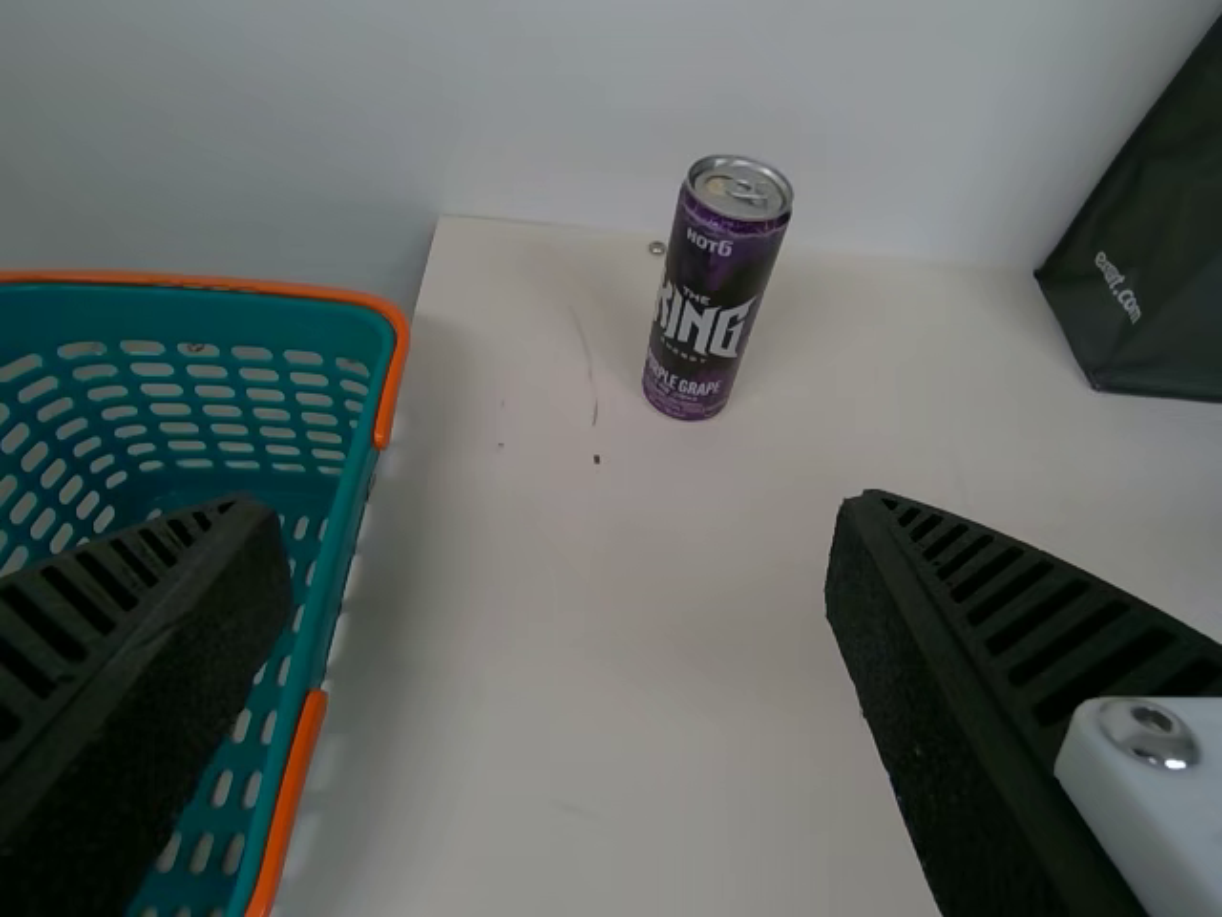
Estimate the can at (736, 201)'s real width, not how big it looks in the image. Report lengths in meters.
0.052m
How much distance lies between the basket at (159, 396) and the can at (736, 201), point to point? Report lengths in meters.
0.401m
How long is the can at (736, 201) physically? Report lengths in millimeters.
154mm
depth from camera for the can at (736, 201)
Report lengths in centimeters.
36.0cm
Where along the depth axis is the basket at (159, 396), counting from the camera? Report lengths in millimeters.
500mm
